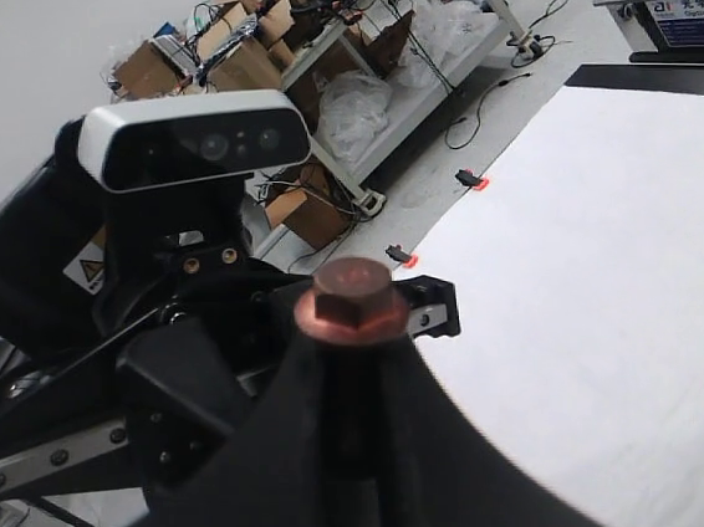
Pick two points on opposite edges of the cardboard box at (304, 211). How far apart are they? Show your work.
Real span ≈ 34.0 cm
Endpoints: (287, 176), (322, 246)
Span in the image = √((322 − 287)² + (246 − 176)²) = 78 px
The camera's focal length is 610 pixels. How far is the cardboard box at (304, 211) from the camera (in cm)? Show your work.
Distance from the camera = focal length × real span / span in the image = 610 × 34.0 / 78 = 265.9 cm
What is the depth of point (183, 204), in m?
0.218
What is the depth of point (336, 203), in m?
2.594
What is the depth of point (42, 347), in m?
0.228
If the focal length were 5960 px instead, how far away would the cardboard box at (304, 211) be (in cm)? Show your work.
Distance from the camera = focal length × real span / span in the image = 5960 × 34.0 / 78 = 2597.9 cm
